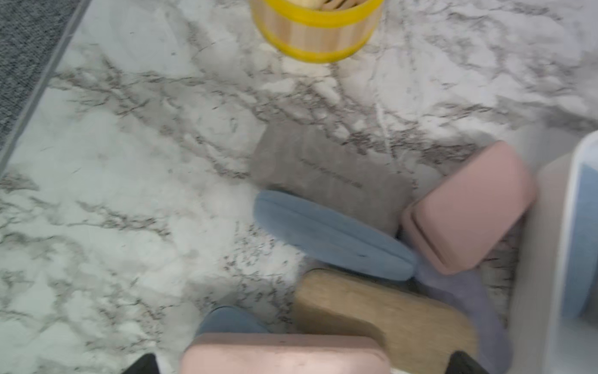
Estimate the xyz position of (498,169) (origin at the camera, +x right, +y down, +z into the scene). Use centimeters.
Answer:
(19.8, -1.6, 29.2)

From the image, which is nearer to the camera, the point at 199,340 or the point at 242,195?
the point at 199,340

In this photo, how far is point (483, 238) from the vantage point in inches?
9.82

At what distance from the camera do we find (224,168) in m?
0.311

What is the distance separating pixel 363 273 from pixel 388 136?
15.2 centimetres

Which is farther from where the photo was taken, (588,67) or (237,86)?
(588,67)

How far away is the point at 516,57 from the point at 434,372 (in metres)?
0.365

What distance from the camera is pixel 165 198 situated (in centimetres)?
29.8

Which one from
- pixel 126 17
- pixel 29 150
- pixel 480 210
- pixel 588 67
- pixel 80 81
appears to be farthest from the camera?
pixel 588 67

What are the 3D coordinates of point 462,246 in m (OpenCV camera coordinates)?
(0.135, 0.047, 0.239)

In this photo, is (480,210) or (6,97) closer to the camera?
(480,210)

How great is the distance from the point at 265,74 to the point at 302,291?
0.751 feet

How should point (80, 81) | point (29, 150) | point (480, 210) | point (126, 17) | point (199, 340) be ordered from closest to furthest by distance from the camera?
point (199, 340) → point (480, 210) → point (29, 150) → point (80, 81) → point (126, 17)

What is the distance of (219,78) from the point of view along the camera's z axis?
33.4cm

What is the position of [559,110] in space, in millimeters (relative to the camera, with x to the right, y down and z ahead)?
(318, -87, 362)

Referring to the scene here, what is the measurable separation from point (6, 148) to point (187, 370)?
289 millimetres

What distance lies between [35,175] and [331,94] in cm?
32.4

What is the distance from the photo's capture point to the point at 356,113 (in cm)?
33.9

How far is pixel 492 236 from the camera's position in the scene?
0.833ft

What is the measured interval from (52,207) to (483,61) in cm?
51.1

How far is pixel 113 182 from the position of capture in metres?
0.298

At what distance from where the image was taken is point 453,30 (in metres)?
0.376

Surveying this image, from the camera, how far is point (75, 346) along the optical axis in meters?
0.260
